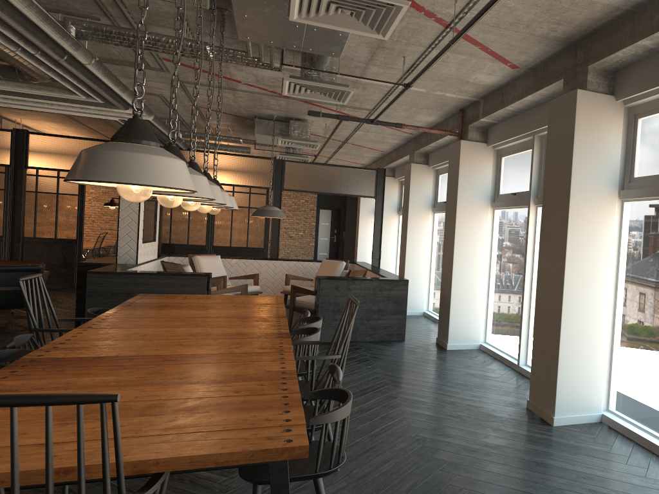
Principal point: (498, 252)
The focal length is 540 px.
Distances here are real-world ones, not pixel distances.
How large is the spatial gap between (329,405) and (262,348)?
2.15ft

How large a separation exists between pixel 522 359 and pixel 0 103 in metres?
7.11

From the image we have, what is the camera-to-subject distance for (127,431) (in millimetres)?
1672

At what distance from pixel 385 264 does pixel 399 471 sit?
904 cm

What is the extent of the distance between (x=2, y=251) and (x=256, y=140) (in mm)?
5154

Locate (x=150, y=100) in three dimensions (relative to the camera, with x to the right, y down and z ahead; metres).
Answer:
(-4.96, -2.16, 7.61)

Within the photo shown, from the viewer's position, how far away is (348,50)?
4925 mm

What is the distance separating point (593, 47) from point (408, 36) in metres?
1.53

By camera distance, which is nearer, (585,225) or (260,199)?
(585,225)

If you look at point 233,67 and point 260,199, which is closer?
point 233,67

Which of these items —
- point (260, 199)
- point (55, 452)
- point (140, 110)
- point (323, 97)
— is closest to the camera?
point (55, 452)

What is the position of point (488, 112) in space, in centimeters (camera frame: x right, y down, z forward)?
(-13, -162, 621)

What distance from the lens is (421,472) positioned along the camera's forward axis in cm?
328

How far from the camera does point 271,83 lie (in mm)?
6250

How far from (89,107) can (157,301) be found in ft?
12.0

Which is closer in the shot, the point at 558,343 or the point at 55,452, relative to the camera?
the point at 55,452

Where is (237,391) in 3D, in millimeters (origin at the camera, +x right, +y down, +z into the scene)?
(-1042, 554, 2131)

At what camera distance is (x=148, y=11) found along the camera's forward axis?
4300 mm

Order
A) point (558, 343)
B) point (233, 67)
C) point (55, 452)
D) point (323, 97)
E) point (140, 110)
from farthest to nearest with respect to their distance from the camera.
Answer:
point (233, 67) > point (323, 97) > point (558, 343) > point (140, 110) > point (55, 452)

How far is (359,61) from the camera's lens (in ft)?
17.2

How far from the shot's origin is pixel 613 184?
437 cm

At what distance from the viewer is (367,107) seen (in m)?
7.15

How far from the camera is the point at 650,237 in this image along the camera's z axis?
13.5 ft
